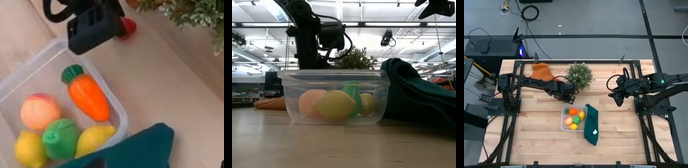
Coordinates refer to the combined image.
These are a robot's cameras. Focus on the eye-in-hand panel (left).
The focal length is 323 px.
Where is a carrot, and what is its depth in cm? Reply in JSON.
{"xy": [89, 95], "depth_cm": 40.4}
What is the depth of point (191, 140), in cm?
37.7
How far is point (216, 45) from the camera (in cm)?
28.6
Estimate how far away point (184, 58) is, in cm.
41.7
